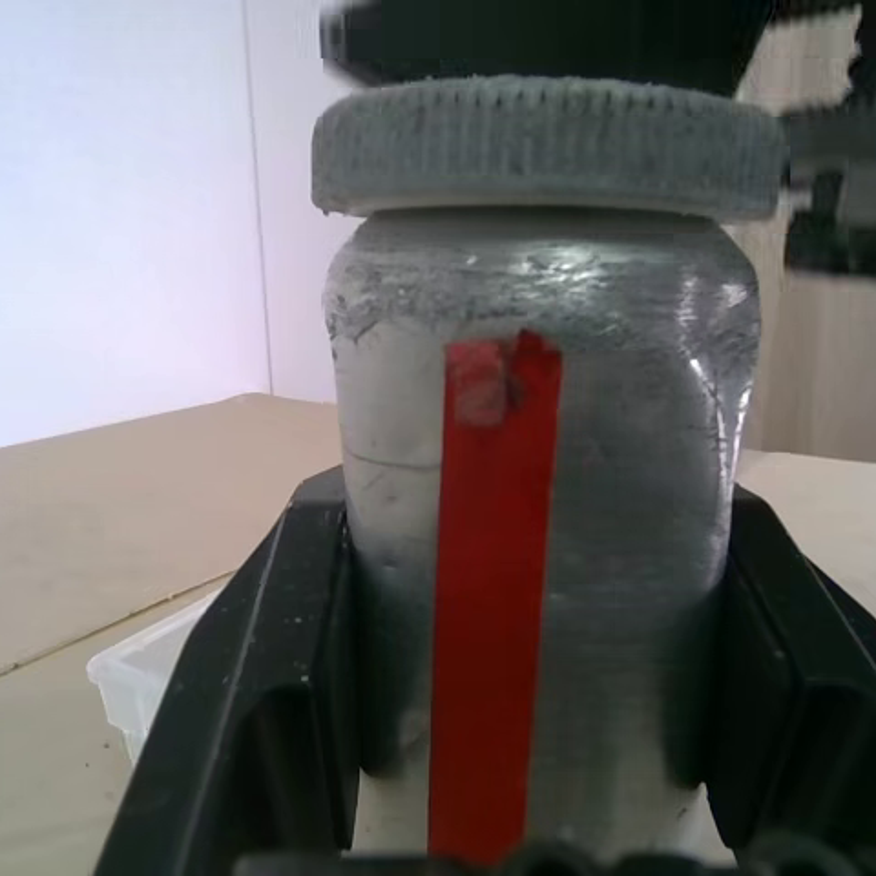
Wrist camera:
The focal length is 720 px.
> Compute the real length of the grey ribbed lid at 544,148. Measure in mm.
Best guess, 42mm.
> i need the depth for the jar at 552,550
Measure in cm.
The depth is 6.2cm.
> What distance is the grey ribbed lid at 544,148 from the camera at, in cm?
Somewhere near 5.7cm.
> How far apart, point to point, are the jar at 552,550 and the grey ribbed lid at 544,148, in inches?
Roughly 1.3in.
